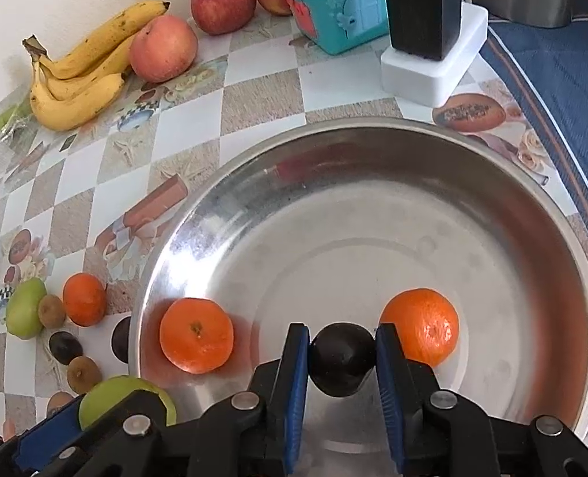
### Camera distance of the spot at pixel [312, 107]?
249 mm.

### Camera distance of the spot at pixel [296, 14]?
264 mm.

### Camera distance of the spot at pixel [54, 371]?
223 mm.

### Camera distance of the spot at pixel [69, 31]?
367 mm.

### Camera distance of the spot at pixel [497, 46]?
231 mm.

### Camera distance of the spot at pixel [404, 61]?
209 mm.

